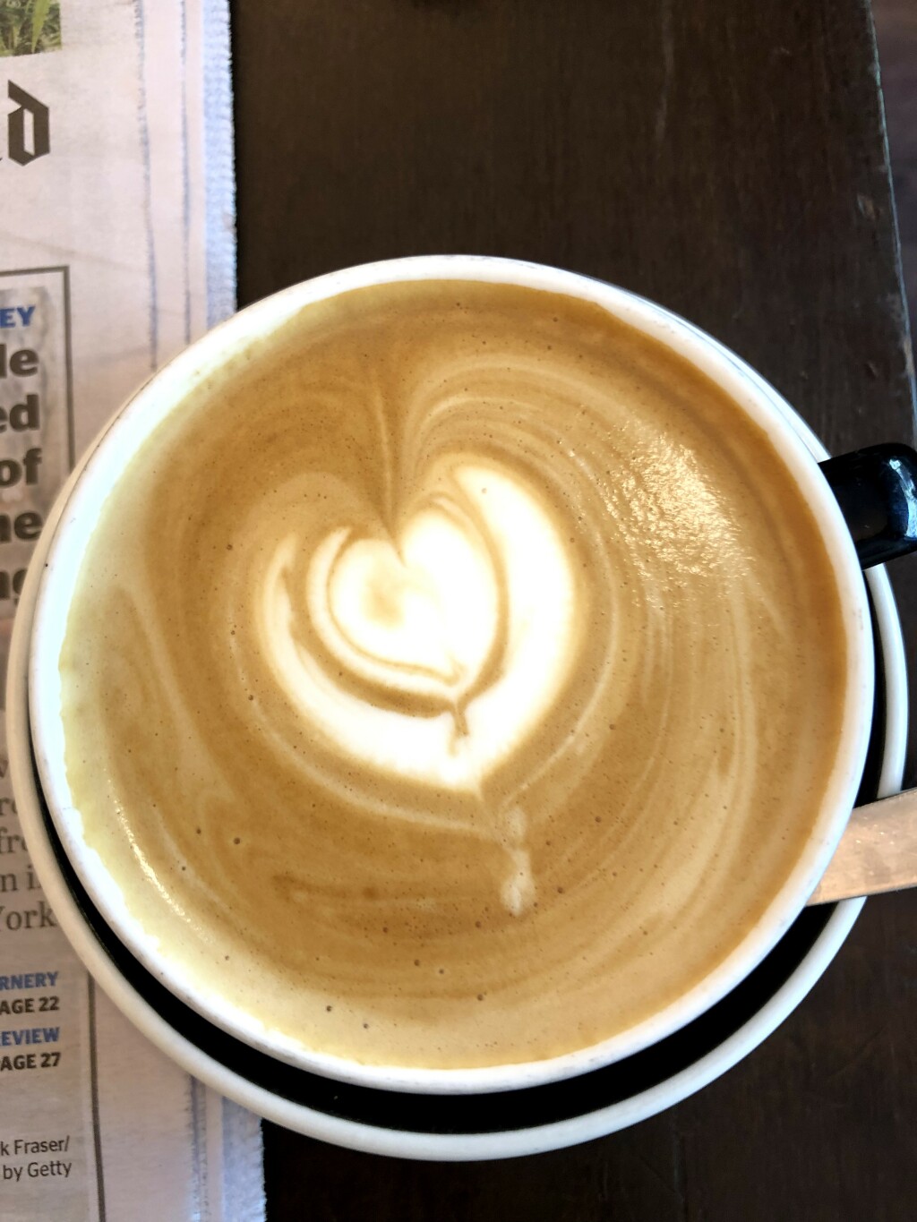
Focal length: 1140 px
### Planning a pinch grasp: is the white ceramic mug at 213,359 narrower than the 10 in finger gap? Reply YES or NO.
YES

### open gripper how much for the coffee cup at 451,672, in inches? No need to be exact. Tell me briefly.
Measured across, the coffee cup at 451,672 comes to 4 in.

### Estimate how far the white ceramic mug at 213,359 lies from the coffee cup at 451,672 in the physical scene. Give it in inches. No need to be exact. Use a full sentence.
Measured in 3D, the distance from the coffee cup at 451,672 to the white ceramic mug at 213,359 is 2 in.

